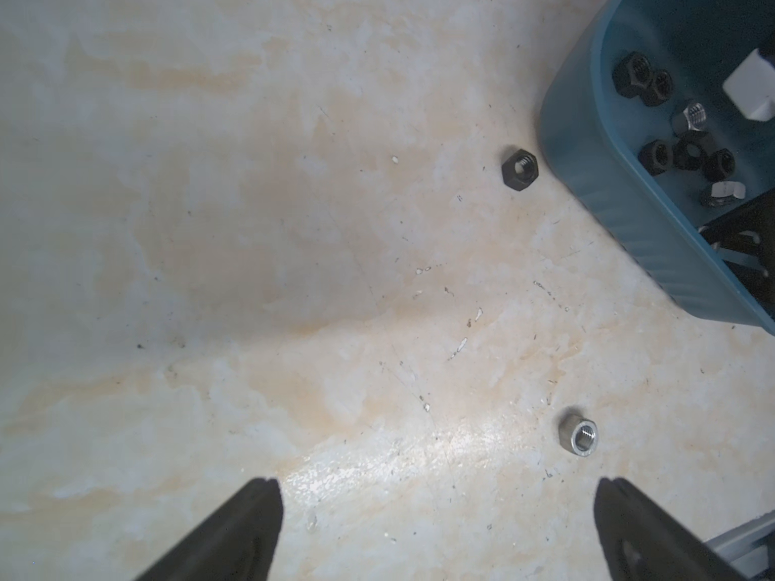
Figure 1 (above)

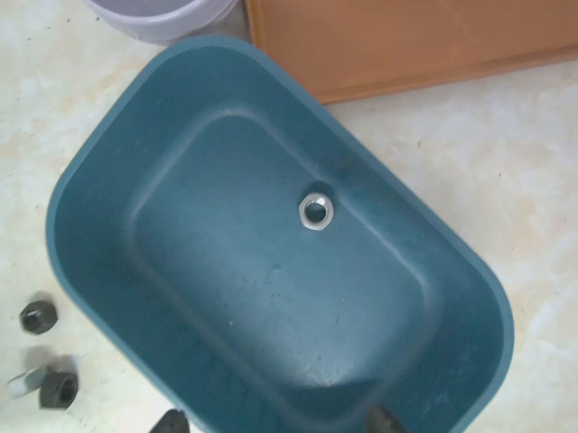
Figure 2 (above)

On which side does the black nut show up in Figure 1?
Right
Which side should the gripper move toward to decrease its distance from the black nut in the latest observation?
Left
